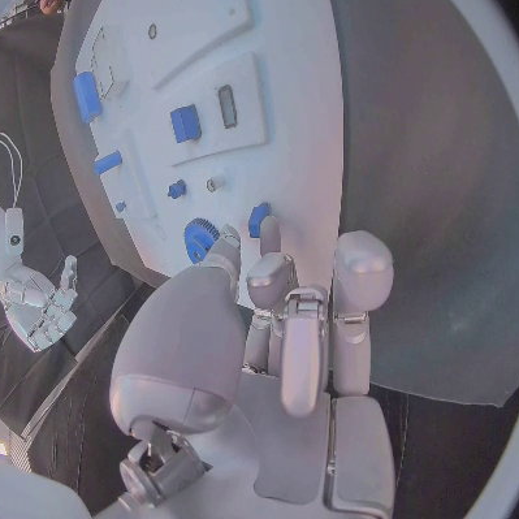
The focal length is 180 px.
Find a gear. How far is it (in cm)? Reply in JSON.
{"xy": [198, 237], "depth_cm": 20.2}
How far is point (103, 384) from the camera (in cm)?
68.2
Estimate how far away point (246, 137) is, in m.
0.115
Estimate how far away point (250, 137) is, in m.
0.114
